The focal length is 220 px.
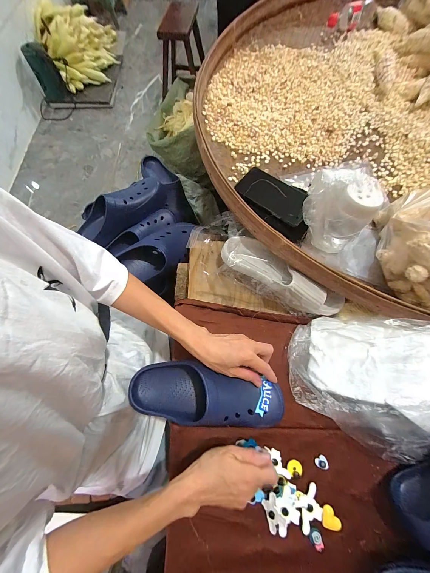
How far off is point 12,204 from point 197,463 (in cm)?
38.9

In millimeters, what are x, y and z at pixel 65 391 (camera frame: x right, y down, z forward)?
(-174, 123, 257)

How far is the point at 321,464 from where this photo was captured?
37.7 centimetres

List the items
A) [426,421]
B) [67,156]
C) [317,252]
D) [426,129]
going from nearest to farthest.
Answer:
1. [426,421]
2. [317,252]
3. [426,129]
4. [67,156]

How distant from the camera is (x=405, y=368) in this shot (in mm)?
359

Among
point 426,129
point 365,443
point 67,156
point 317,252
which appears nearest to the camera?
point 365,443

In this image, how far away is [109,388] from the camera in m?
0.40

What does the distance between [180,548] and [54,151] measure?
2280mm

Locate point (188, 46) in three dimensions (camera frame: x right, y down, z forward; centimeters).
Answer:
(-19.7, -180.3, 165.3)

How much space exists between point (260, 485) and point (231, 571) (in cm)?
17.2

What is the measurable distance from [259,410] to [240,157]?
58.3 centimetres

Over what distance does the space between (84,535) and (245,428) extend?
255 mm

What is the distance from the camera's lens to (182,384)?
1.304 feet

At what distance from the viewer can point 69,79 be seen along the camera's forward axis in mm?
1842

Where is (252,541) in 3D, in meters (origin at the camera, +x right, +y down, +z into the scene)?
(0.059, 0.403, 0.347)

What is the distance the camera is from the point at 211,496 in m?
0.29

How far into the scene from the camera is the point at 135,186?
64.6 centimetres

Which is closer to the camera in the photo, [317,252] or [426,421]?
[426,421]

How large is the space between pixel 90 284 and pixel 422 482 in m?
0.60

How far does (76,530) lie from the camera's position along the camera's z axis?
0.28m

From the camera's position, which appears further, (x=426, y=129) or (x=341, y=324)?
(x=426, y=129)

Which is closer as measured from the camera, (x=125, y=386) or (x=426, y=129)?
(x=125, y=386)

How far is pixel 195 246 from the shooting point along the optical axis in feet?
1.60
